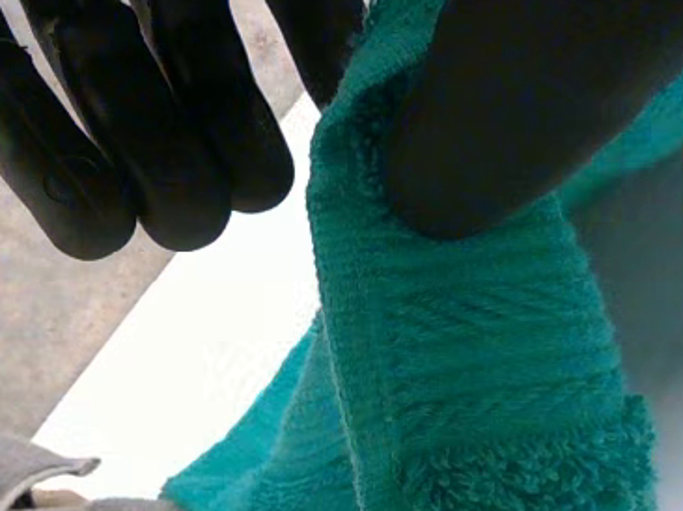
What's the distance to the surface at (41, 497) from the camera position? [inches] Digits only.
14.4
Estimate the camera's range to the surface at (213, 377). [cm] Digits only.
55.5
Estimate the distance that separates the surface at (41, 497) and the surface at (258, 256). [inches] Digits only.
12.5
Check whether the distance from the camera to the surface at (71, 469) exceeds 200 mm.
yes
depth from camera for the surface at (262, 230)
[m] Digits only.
0.679
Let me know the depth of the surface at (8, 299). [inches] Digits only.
26.5
